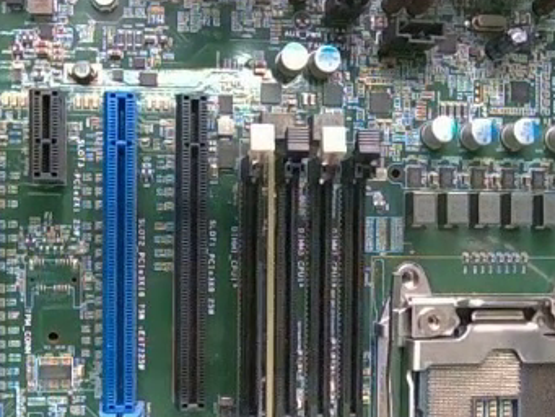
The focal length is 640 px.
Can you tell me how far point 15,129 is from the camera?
184mm

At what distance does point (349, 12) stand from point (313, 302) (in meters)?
0.087

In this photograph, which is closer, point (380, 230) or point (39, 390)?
point (39, 390)

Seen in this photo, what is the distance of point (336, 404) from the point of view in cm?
19.6

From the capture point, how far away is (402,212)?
0.671ft

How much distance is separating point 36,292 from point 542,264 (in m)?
0.159

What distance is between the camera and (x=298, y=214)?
19.7 centimetres

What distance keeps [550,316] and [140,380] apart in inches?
5.13

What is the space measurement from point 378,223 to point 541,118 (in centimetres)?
6.5

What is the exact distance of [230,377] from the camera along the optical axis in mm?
192

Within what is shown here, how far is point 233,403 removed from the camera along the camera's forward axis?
19.2 cm

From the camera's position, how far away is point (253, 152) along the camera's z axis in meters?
0.178

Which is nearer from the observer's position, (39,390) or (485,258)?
(39,390)

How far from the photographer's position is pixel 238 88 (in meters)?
0.197

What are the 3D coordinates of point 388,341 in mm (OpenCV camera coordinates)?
(34, 42, 201)

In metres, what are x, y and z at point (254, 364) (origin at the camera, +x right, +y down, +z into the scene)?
(-0.007, 0.047, 0.192)

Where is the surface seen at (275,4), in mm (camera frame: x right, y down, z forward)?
(-1, -62, 200)

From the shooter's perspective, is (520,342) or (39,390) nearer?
(39,390)

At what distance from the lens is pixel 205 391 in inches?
7.51

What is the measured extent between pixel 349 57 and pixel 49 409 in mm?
140
